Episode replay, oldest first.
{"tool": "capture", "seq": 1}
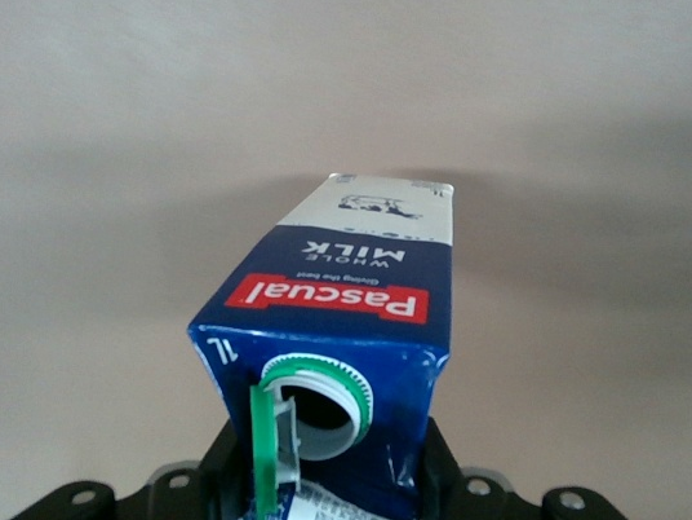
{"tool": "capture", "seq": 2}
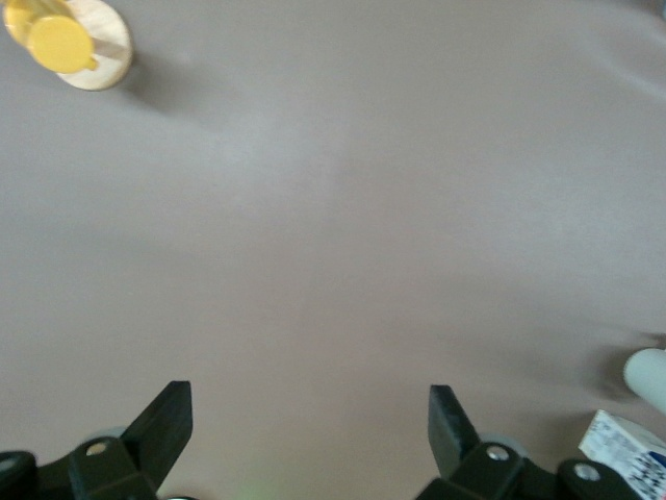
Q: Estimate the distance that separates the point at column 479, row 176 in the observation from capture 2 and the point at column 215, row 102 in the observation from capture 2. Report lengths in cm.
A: Looks like 41.1 centimetres.
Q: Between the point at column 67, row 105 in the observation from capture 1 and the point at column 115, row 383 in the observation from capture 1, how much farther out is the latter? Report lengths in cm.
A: Estimated 9.2 centimetres.
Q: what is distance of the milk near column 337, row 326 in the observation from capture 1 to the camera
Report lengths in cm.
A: 12.1 centimetres, roughly.
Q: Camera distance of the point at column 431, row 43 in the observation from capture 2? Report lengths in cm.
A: About 57.6 centimetres.
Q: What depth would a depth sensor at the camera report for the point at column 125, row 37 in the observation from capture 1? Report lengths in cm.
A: Maybe 37.2 centimetres.
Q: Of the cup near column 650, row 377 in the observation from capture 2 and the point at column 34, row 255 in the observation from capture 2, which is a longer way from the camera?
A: The point at column 34, row 255 in the observation from capture 2 is further away.
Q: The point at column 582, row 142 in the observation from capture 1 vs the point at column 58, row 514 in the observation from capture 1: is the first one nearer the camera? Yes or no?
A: no
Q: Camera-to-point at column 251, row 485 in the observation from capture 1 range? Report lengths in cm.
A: Roughly 14.8 centimetres from the viewpoint.
